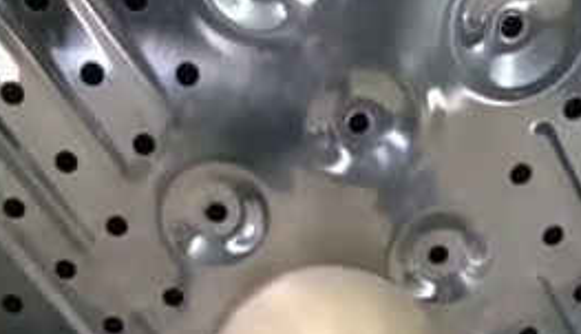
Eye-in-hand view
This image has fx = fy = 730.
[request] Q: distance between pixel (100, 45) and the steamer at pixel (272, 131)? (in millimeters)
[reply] 55
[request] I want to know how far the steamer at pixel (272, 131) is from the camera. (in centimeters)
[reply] 21.8
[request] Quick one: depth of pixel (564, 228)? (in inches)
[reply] 9.2
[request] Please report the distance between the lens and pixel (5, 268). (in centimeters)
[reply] 22.9
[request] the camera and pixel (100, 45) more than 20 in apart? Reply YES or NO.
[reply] NO
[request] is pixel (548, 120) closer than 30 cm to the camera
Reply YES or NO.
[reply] YES
